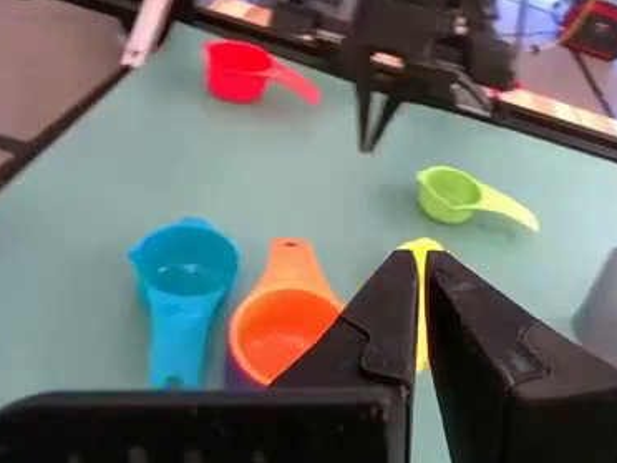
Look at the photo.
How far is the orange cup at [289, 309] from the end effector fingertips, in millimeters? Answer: 278
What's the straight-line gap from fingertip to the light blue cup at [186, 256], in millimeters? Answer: 341
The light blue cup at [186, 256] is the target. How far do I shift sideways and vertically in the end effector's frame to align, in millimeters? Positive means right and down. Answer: [-158, 137]
